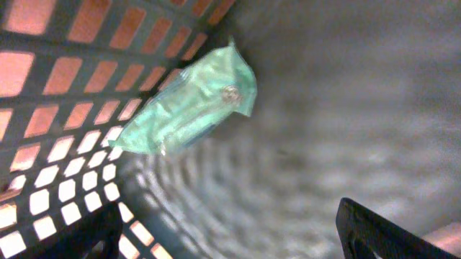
the green packet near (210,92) lateral side vs the fingertips	Left
TCP approach distance the green packet	9.6 centimeters
